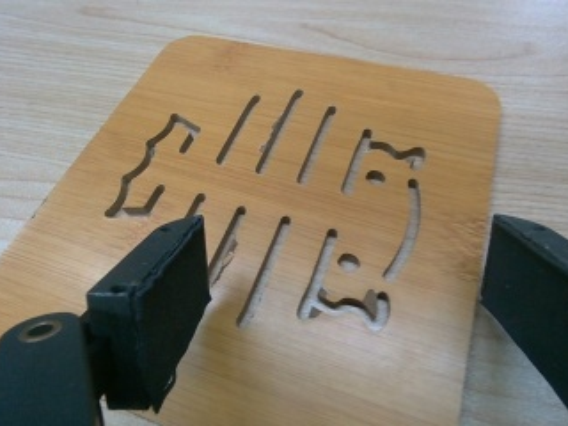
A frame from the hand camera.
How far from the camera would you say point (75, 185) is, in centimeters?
About 14.3 centimeters from the camera.
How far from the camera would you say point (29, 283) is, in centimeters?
About 12.6 centimeters from the camera.
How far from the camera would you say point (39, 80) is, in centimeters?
About 17.7 centimeters from the camera.
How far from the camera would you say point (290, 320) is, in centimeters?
About 10.9 centimeters from the camera.
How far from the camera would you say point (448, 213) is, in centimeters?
About 11.7 centimeters from the camera.
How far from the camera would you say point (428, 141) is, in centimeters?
About 13.2 centimeters from the camera.
